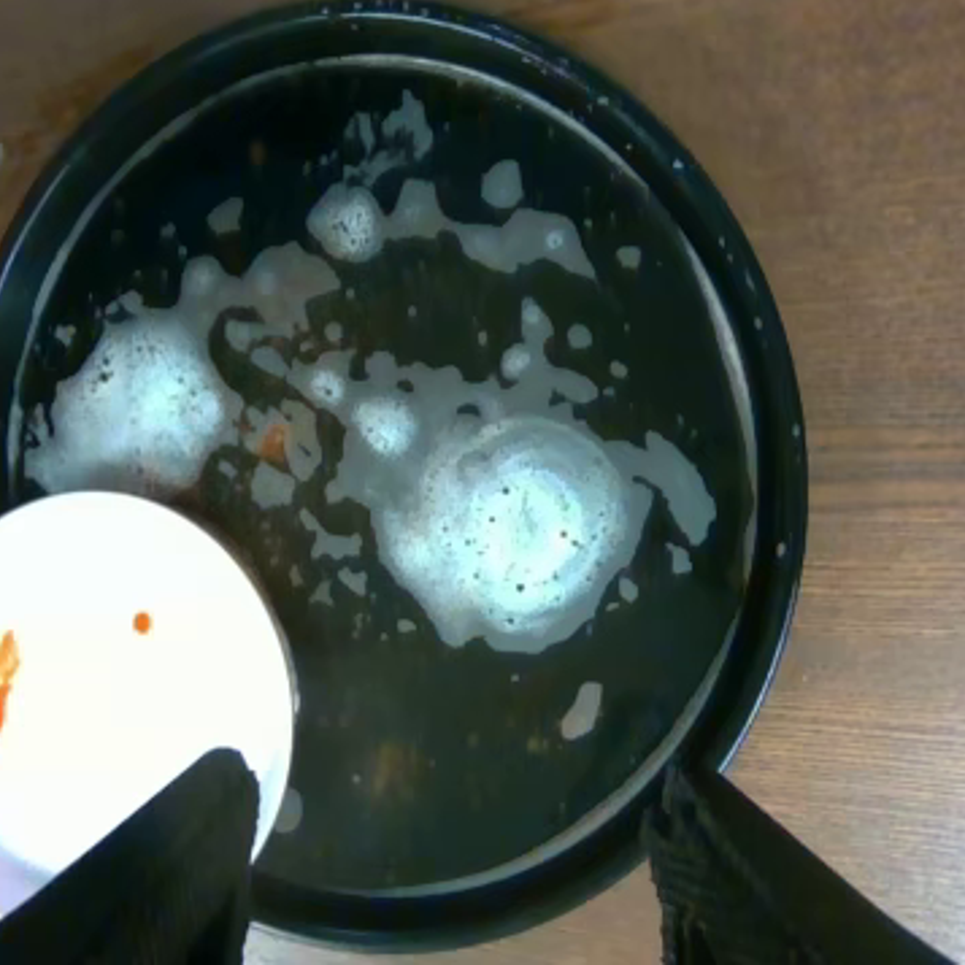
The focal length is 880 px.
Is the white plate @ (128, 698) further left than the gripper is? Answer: yep
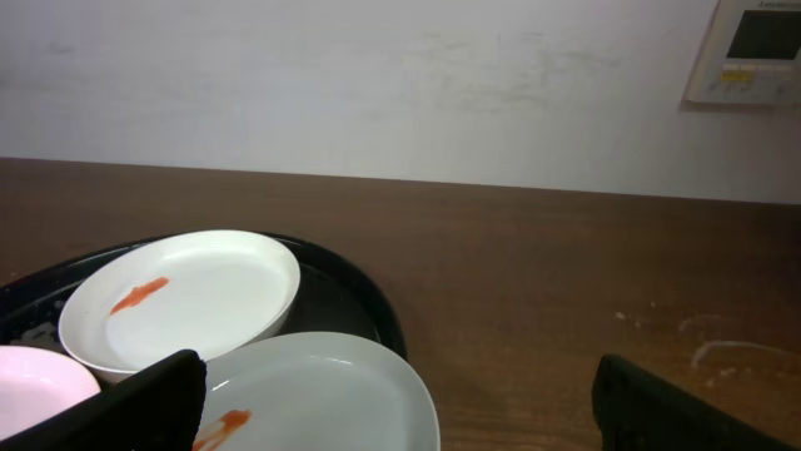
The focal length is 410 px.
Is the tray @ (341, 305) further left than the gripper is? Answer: yep
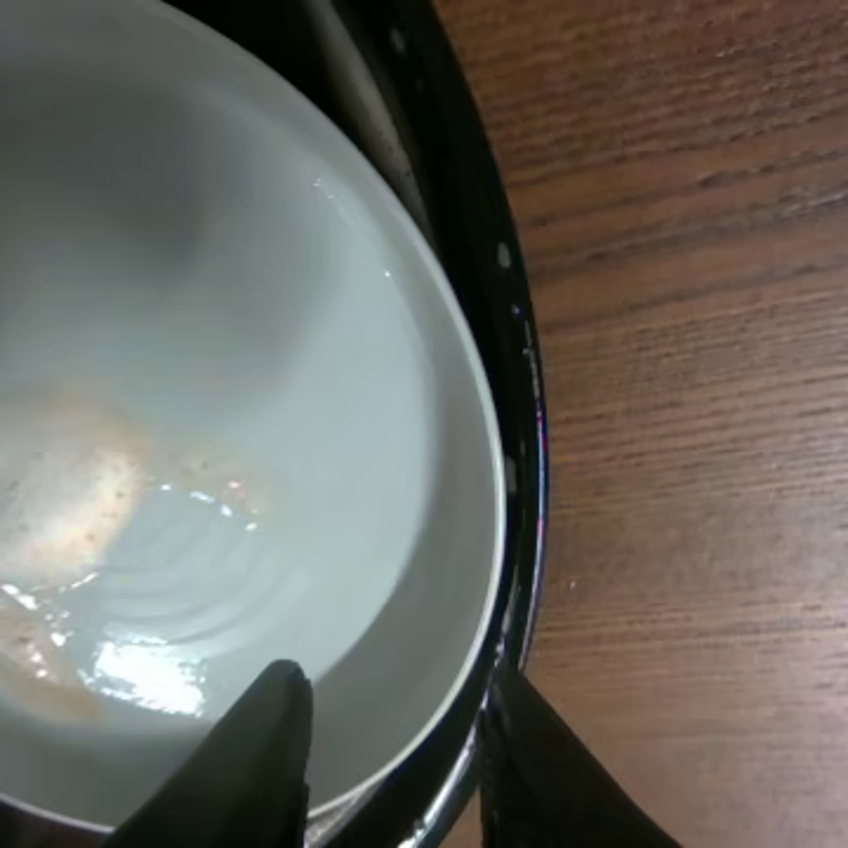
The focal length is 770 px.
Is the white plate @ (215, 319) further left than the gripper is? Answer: yep
